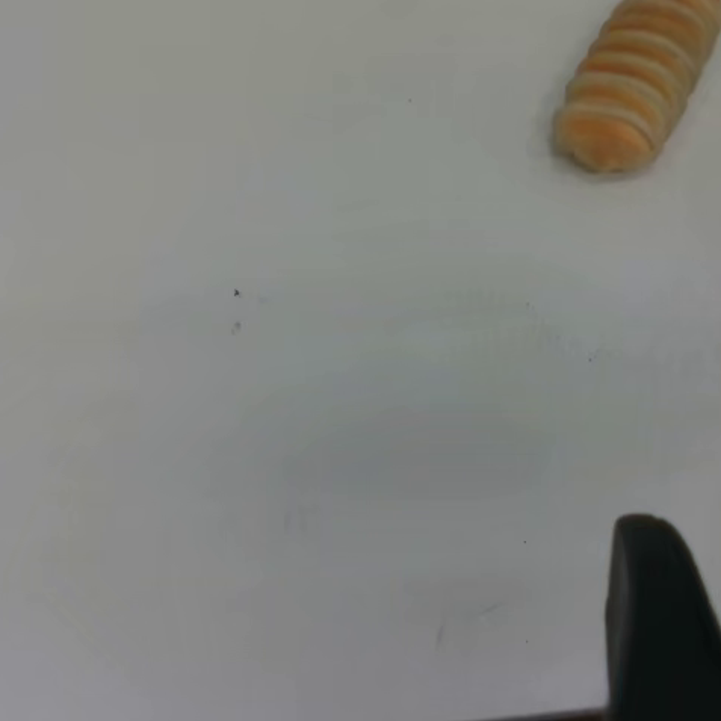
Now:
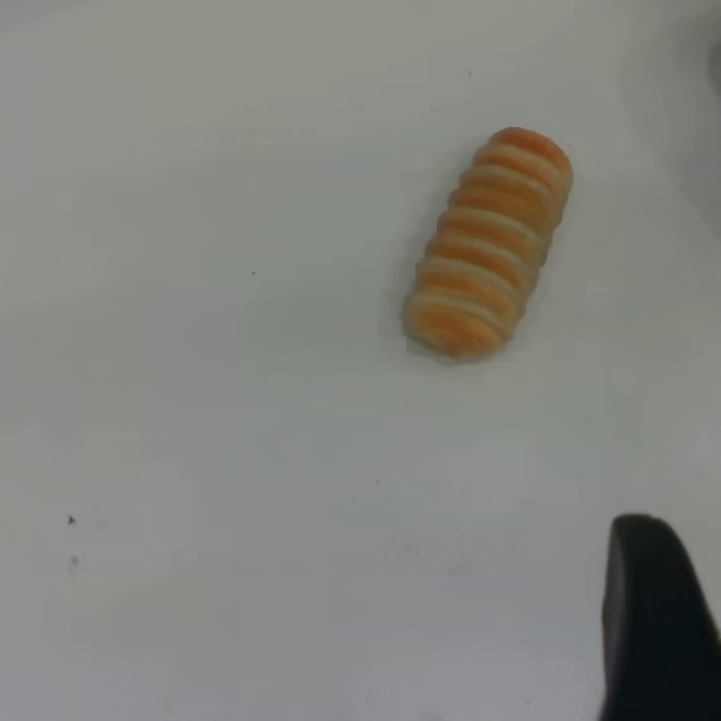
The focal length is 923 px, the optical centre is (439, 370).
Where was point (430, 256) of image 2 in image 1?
[580, 73]
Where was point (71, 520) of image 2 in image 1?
[237, 293]
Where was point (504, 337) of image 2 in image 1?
[652, 147]
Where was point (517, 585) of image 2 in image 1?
[658, 373]
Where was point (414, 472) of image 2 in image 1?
[558, 271]
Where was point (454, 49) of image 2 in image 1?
out of view
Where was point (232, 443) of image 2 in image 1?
[384, 239]
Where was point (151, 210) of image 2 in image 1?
[320, 47]
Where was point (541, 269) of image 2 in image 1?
[691, 102]
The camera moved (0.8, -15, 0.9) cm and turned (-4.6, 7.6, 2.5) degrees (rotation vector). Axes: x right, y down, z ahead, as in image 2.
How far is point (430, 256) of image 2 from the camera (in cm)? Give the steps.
Match in image 1: (580, 73)
Lens distortion: small
Without the rotation = (580, 73) rotated by (4.6, -7.6, -2.5) degrees = (444, -11)
Parallax in y = -11 − 256 = -267 px
Pixels from centre = -11 − 370 = -381 px
Depth = (focal length × move down − pixels from centre × move ahead) ÷ parallax = (923 × (-15) − (-381) × 0.9) ÷ (-267) = (-13845 − (-342.9)) ÷ (-267) = -13502.1 ÷ (-267) = 50.6 cm
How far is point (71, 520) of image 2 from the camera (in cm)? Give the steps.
Match in image 1: (237, 293)
Lens distortion: small
Without the rotation = (237, 293) rotated by (4.6, -7.6, -2.5) degrees = (96, 225)
Parallax in y = 225 − 520 = -295 px
Pixels from centre = 225 − 370 = -145 px
Depth = (focal length × move down − pixels from centre × move ahead) ÷ parallax = (923 × (-15) − (-145) × 0.9) ÷ (-295) = (-13845 − (-130.5)) ÷ (-295) = -13714.5 ÷ (-295) = 46.5 cm
